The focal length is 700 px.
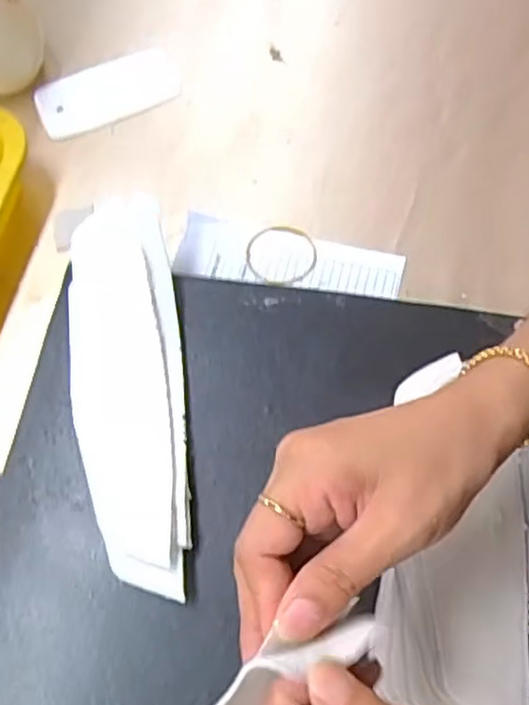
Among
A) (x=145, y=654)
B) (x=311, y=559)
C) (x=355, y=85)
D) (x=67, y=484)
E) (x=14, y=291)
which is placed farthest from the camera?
(x=355, y=85)

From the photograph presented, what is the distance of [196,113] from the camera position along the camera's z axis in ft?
1.730

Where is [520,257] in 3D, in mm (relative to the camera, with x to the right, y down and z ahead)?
(175, -63, 480)

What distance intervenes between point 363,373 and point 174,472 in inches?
5.12

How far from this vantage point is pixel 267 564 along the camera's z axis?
24.7 cm

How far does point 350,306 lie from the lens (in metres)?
0.440

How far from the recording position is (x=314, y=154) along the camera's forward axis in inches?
20.52

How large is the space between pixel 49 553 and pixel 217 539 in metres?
0.093

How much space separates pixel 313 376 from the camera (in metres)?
0.429

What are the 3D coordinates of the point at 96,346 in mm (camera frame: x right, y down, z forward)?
(-100, -2, 426)

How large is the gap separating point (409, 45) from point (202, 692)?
0.486 m

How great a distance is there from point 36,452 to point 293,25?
1.234ft

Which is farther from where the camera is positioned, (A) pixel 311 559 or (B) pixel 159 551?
(B) pixel 159 551

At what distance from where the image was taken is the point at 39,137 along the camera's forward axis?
0.531 m

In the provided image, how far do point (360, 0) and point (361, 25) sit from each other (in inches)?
1.00

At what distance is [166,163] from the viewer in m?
0.516

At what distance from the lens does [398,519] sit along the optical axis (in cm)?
24.3

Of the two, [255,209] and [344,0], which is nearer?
[255,209]

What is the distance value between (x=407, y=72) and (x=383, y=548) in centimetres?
42.0

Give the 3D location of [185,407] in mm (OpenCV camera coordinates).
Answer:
(-45, 33, 408)

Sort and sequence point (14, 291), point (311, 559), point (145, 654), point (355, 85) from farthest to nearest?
point (355, 85)
point (14, 291)
point (145, 654)
point (311, 559)

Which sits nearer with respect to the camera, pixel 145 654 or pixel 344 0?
pixel 145 654

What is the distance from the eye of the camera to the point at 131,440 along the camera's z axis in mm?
396
